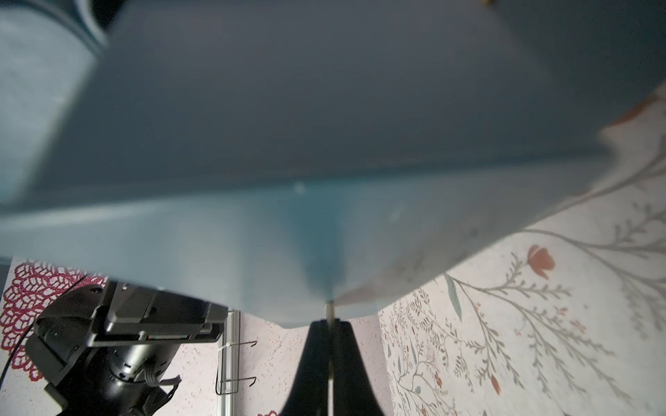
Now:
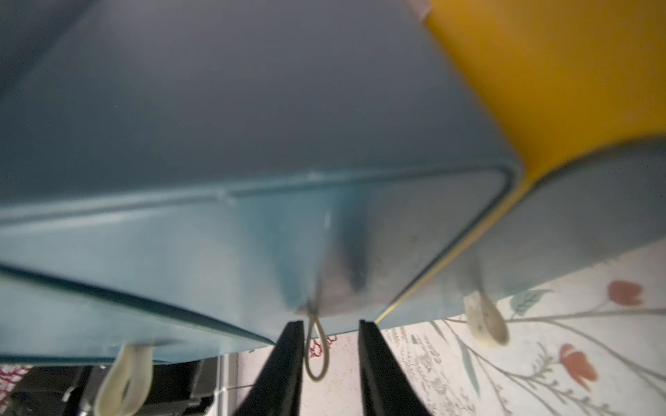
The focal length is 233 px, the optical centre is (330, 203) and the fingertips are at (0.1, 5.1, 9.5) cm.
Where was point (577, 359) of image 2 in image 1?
[540, 255]
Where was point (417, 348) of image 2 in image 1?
[408, 297]
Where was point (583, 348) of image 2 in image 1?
[545, 244]
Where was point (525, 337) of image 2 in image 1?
[501, 252]
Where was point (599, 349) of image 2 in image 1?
[557, 240]
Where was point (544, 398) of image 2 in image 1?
[513, 299]
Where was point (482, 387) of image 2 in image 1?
[464, 310]
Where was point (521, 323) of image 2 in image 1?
[499, 241]
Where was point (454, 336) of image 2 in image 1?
[443, 274]
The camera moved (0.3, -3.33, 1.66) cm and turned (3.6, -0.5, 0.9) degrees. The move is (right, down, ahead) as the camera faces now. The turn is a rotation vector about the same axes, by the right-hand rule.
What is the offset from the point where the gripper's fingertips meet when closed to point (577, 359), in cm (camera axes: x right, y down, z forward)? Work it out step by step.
Same point in image 1: (540, 255)
Lens distortion: small
Corrected for the turn = (540, 255) rotated by (-3.6, 0.5, -0.9) degrees = (548, 268)
Shift in y = 268 - 359 = -91 px
Pixels from centre = 268 - 203 = 65 px
Depth = (focal length * move down - pixels from centre * move ahead) / shift = (233 * (-3.33) - 65 * 1.66) / (-91) = (-775.89 - 107.9) / (-91) = -883.79 / (-91) = 9.7 cm
Right of the camera ~ 10.3 cm
Down from the camera ~ 6.1 cm
Offset = (right, down, depth) - fingertips = (10.3, 6.1, 9.7) - (0.1, 5.1, 9.5) = (10.2, 1.0, 0.2) cm
Would the fingertips close on that exact spot? no
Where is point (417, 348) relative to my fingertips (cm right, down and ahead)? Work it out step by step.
Same point in image 1: (408, 297)
Lens distortion: small, but non-square pixels can throw off triangulation
Estimated depth ~ 29.6 cm
Right of the camera ~ 11.1 cm
Down from the camera ~ 17.2 cm
Offset = (right, down, depth) - fingertips = (11.1, 17.2, 29.6) - (0.1, 5.1, 9.5) = (11.0, 12.1, 20.1) cm
Would the fingertips close on that exact spot? no
